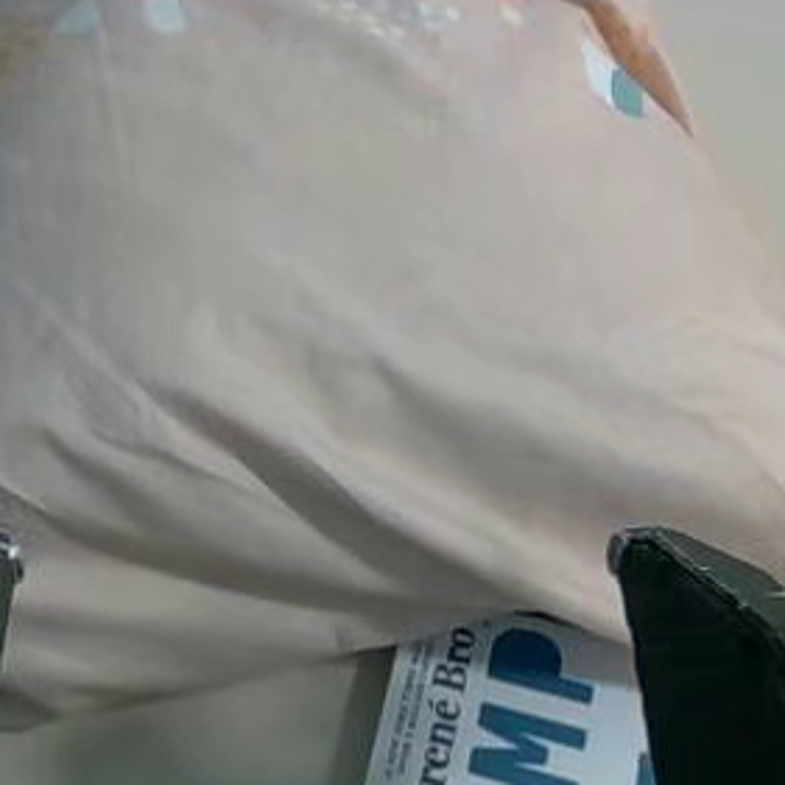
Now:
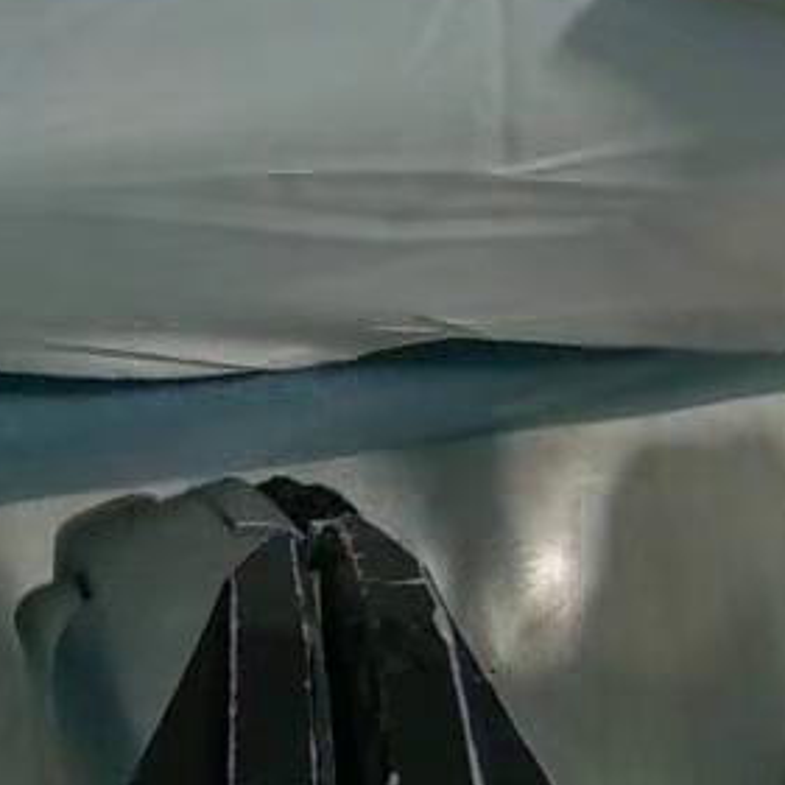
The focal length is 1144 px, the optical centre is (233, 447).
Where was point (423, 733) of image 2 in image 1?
on the gripper
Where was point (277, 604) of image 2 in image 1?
on the gripper
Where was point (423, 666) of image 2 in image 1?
on the gripper
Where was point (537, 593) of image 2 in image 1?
out of view
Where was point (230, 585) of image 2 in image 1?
on the gripper
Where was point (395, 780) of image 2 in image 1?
on the gripper
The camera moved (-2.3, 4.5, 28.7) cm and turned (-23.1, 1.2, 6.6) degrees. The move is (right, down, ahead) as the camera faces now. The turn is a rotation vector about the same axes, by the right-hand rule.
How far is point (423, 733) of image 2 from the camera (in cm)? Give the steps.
Same point in image 1: it moves with the camera, so can't triangulate
Estimated depth ≈ 7.5 cm
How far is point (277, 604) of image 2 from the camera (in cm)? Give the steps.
Same point in image 1: it moves with the camera, so can't triangulate
Estimated depth ≈ 8.7 cm
